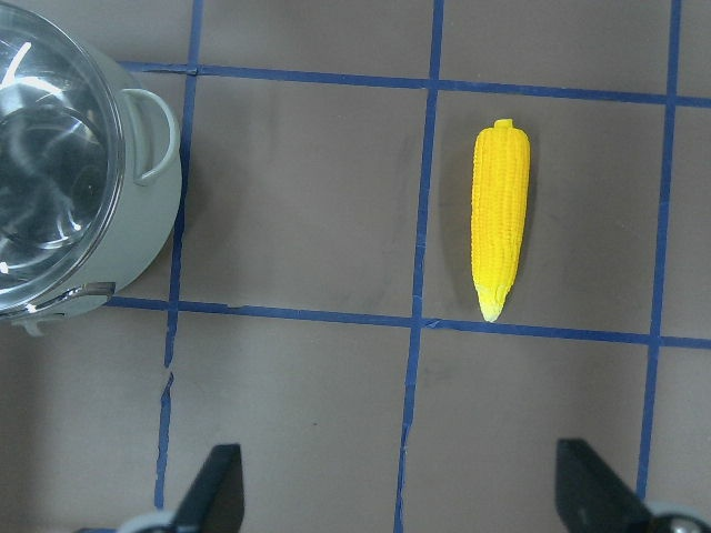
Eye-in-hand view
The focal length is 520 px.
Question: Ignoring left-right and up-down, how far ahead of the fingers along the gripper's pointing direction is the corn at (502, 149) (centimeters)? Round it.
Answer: Approximately 33 cm.

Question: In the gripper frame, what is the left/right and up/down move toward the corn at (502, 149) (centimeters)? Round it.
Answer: Shift 12 cm right and 13 cm up.

